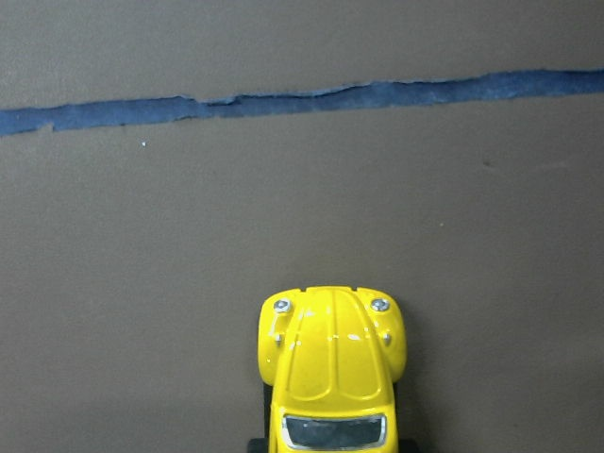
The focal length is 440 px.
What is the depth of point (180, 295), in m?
0.16
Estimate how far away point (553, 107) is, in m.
0.15
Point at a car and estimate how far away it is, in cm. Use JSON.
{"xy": [332, 342], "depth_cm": 12.5}
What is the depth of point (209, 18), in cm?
15.9
